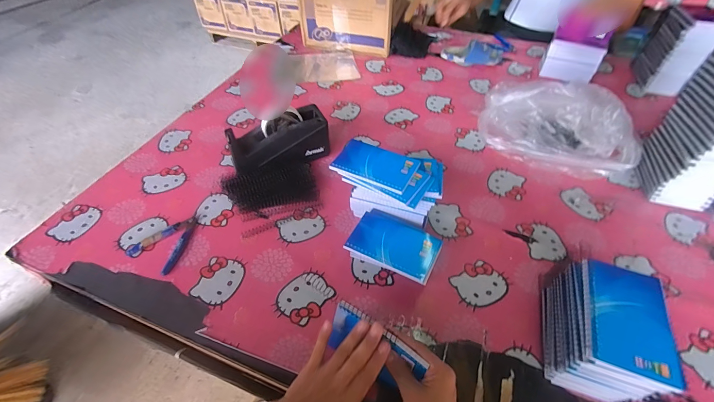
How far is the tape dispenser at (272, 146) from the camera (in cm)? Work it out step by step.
Opposite edges: (231, 155), (328, 127)
Real size across the line of sight ≈ 20.5 cm
Size in pixels = √((328 - 231)² + (155 - 127)²) = 101 px
Focal length ≈ 320 px
Distance = focal length · real size / size in pixels = 320 · 20.5 / 101 = 65.0 cm
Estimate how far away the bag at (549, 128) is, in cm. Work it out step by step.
Opposite edges: (477, 125), (640, 141)
Real size across the line of sight ≈ 34.8 cm
Size in pixels = √((640 - 477)² + (141 - 125)²) = 164 px
Distance = focal length · real size / size in pixels = 320 · 34.8 / 164 = 67.9 cm
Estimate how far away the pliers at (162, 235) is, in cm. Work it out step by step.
Opposite edges: (126, 254), (197, 218)
Real size across the line of sight ≈ 13.7 cm
Size in pixels = √((197 - 126)² + (254 - 218)²) = 80 px
Distance = focal length · real size / size in pixels = 320 · 13.7 / 80 = 54.8 cm
